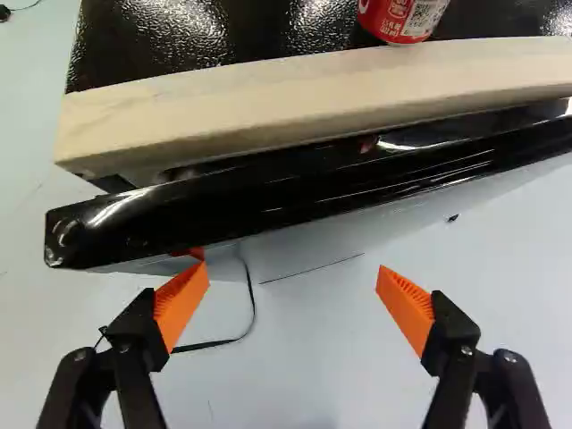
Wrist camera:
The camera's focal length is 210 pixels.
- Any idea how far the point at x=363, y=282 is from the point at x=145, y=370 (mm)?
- 896 millimetres
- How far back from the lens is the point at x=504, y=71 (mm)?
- 146 millimetres
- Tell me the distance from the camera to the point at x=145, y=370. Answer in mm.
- 93 millimetres
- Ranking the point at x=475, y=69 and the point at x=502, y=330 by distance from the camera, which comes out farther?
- the point at x=502, y=330
